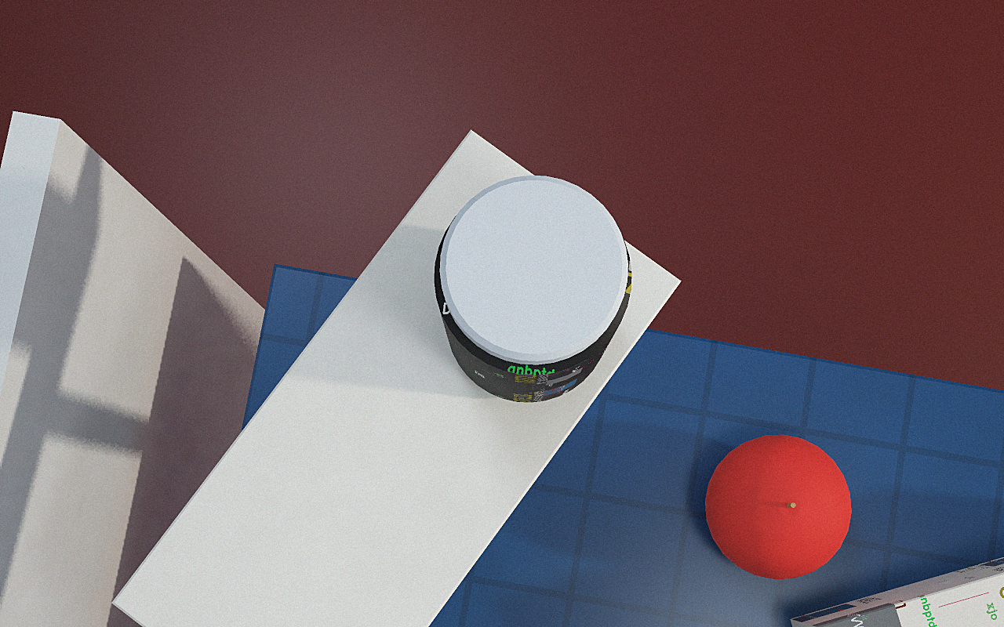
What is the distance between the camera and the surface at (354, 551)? 24.6 inches
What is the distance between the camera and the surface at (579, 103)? 62.6 inches
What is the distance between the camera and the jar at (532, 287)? 19.7 inches
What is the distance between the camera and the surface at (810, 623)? 32.1 inches
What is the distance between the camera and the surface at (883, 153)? 62.3 inches
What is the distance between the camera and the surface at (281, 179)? 62.2 inches
